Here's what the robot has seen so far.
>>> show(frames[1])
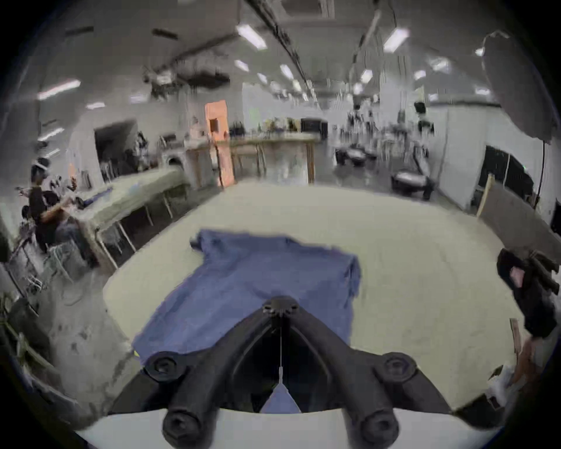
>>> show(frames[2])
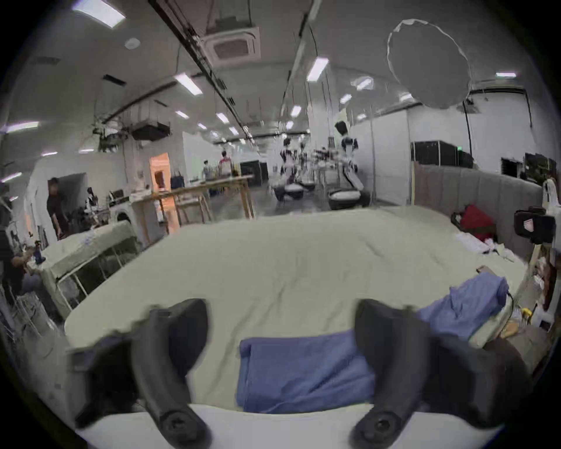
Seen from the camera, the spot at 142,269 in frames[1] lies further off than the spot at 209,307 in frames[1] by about 94 mm.
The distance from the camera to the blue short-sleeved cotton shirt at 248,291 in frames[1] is 384 mm.
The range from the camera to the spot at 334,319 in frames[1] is 306 mm.
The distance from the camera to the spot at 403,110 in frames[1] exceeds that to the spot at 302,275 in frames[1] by 2956 mm.
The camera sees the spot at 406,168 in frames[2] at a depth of 2196 mm.
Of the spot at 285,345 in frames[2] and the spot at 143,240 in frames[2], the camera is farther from the spot at 143,240 in frames[2].
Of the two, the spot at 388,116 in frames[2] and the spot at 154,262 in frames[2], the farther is the spot at 388,116 in frames[2].
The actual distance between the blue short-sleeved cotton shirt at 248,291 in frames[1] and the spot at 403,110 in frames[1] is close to 6150 mm.
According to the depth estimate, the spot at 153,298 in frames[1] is 345 mm from the camera.
